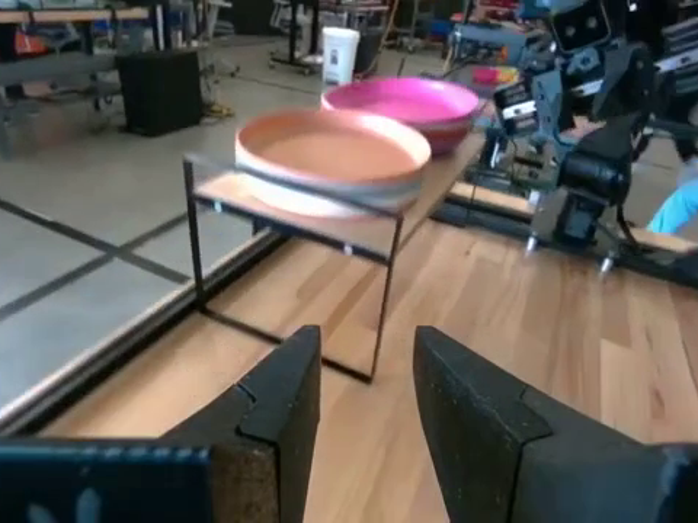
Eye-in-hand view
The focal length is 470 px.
**So is point <569, 54> further from the camera than 0.3 m, would you say? True or false?**
true

**How much distance separates the camera from point <567, 45>?**
0.457 m

**I'd like to know the distance between point <58, 211> and point <70, 116>.**
1.820 m

